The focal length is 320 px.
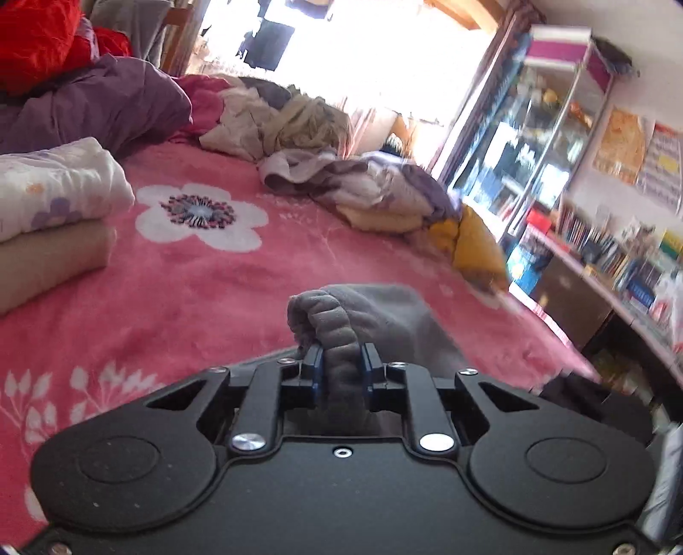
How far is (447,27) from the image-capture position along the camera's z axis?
255.7 centimetres

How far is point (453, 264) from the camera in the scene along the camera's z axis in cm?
66.6

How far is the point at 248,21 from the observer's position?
2146mm

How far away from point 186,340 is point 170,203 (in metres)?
0.278

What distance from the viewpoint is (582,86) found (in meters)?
1.275

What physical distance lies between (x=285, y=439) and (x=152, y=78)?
589 millimetres

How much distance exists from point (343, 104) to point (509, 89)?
1.791 m

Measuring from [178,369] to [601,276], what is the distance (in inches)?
66.35

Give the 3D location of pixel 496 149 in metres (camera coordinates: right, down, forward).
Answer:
(1.096, -0.891, 1.930)

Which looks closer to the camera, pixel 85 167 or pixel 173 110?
pixel 85 167

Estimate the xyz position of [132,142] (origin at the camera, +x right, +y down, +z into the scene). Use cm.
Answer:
(-39.1, -24.8, 46.0)

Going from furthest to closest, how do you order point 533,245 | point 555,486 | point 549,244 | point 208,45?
point 208,45
point 533,245
point 549,244
point 555,486

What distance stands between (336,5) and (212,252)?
10.600ft

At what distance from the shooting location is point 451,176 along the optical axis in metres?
2.201

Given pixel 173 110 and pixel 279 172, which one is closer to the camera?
pixel 173 110

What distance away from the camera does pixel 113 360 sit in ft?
0.628

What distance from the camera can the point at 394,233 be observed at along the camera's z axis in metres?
0.695

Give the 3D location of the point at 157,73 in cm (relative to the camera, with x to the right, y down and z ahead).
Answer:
(-32.4, -35.6, 40.5)

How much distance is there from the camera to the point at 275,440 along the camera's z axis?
0.204 ft

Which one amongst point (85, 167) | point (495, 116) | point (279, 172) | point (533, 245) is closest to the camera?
point (85, 167)

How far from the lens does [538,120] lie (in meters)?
1.613

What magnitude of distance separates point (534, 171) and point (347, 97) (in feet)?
7.119
